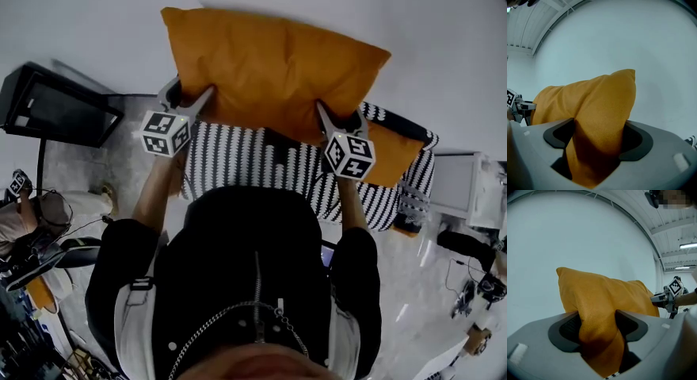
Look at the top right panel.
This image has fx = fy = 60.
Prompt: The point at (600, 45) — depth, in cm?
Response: 30.7 cm.

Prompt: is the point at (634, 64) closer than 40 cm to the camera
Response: Yes.

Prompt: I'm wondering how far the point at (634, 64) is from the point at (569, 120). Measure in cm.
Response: 35.8 cm.

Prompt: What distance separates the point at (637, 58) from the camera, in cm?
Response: 25.3 cm.

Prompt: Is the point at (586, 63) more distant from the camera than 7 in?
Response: Yes.

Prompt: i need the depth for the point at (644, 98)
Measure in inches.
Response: 10.5 in.

